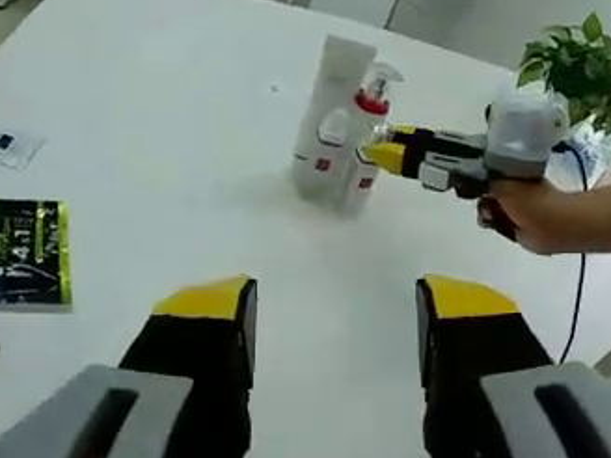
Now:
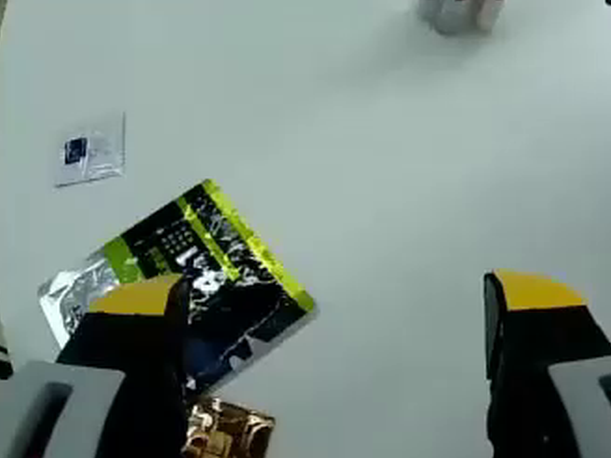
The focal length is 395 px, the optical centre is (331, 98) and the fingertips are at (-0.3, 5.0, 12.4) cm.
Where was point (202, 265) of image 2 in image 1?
[26, 243]
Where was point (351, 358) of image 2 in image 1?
[72, 349]
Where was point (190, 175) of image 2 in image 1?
[56, 195]
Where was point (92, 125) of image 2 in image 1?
[21, 134]
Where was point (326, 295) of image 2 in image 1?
[85, 307]
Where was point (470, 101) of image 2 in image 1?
[284, 252]
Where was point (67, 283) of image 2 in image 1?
out of view
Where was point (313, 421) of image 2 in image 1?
[22, 368]
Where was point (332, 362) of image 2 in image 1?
[59, 343]
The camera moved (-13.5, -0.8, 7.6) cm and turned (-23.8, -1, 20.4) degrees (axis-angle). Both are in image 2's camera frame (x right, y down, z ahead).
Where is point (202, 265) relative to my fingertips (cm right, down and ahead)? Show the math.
In image 1: (26, 243)
Lens distortion: too large to triangulate
Depth by eye ~ 22.0 cm
Right of the camera ~ -7.9 cm
Down from the camera ~ 10.3 cm
Offset = (right, down, depth) - fingertips = (-7.9, 10.3, 22.0) - (-0.3, 5.0, 12.4) = (-7.6, 5.3, 9.6) cm
Between the fingers? no
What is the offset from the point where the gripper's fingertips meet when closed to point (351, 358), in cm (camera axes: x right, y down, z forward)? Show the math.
In image 1: (72, 349)
Lens distortion: too large to triangulate
Depth by eye ~ 19.0 cm
Right of the camera ~ 1.1 cm
Down from the camera ~ 14.8 cm
Offset = (right, down, depth) - fingertips = (1.1, 14.8, 19.0) - (-0.3, 5.0, 12.4) = (1.4, 9.8, 6.6) cm
Between the fingers? no
